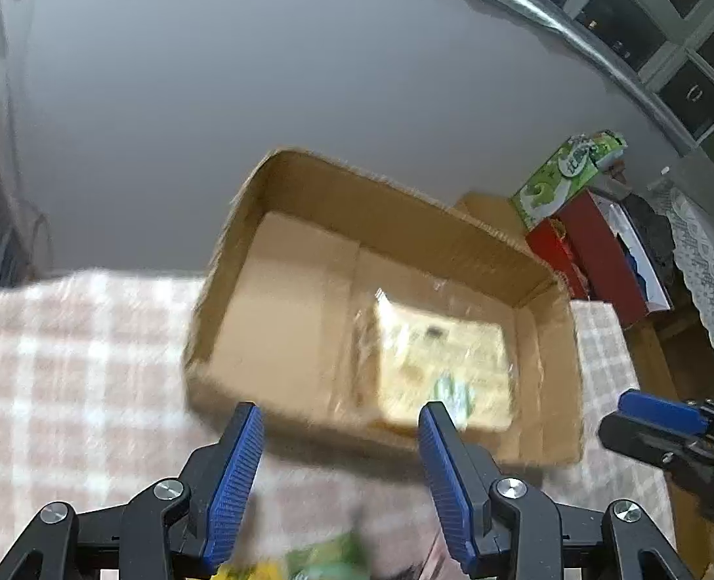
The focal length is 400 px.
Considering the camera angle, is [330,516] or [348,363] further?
[348,363]

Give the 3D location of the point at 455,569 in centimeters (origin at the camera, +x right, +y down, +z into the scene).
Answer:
(6.7, 18.4, 21.6)

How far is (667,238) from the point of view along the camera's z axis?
917mm

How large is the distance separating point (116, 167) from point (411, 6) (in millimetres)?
547

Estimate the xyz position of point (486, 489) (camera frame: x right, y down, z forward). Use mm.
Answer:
(28, 42, 76)

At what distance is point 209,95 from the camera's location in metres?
0.535

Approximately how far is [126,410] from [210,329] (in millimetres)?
68

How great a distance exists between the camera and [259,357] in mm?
236

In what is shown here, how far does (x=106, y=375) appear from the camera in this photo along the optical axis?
0.638 feet

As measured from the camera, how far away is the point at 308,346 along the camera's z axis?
0.830 feet

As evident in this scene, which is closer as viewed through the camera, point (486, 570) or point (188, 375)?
point (486, 570)

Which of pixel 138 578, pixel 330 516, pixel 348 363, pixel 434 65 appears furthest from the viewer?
pixel 434 65

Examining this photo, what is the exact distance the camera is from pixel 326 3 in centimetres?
44.9

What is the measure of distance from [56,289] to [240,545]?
0.619ft

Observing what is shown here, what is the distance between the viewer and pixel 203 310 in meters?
0.183

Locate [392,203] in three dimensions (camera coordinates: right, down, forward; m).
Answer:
(0.025, -0.063, 0.286)

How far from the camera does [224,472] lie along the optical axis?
3.17 inches

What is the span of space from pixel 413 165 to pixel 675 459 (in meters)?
0.735

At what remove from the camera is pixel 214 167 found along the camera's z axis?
2.189 feet

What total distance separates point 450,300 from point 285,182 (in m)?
0.159

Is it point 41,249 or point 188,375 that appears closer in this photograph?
point 188,375

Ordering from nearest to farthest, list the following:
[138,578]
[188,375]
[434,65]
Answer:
1. [138,578]
2. [188,375]
3. [434,65]

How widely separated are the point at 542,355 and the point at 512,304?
0.059 m
